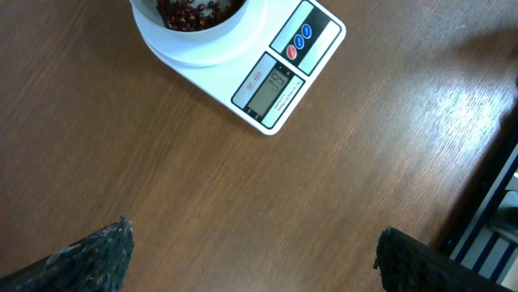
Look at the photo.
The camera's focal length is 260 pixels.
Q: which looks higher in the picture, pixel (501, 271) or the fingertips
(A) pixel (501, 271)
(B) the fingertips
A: B
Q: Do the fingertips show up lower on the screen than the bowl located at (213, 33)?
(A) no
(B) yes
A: B
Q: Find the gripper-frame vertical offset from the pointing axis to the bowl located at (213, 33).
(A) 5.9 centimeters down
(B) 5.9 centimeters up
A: B
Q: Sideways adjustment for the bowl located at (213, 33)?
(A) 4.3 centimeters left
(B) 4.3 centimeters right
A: A
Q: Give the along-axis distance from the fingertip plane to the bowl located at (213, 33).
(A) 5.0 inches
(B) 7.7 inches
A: B
